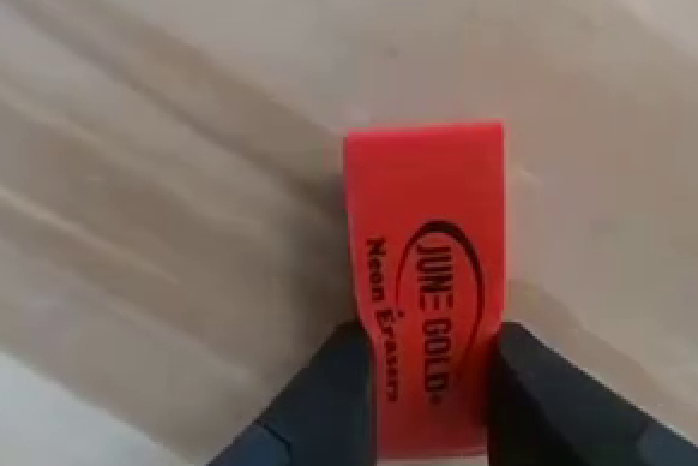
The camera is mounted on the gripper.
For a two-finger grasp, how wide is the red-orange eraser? Roughly 1.9 cm
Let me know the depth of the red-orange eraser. Roughly 9.9 cm
